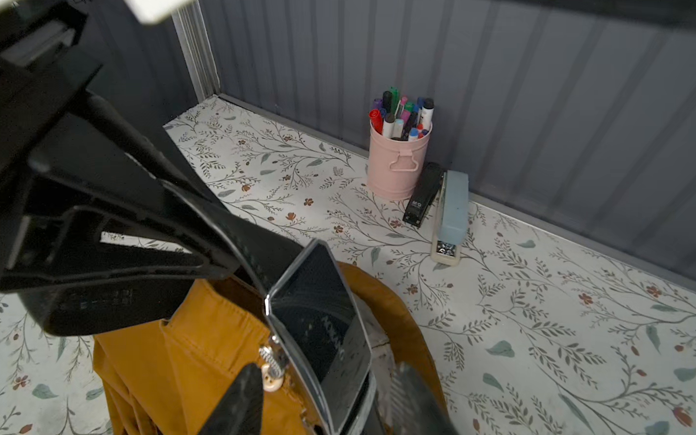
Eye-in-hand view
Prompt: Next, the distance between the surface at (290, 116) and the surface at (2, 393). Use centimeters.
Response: 60.0

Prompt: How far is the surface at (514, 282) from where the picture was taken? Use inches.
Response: 18.5

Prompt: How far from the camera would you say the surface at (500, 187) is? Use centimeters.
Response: 55.7

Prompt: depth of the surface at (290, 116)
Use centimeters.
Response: 72.7

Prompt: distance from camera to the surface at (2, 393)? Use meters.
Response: 0.360

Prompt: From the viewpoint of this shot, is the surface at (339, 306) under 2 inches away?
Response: no

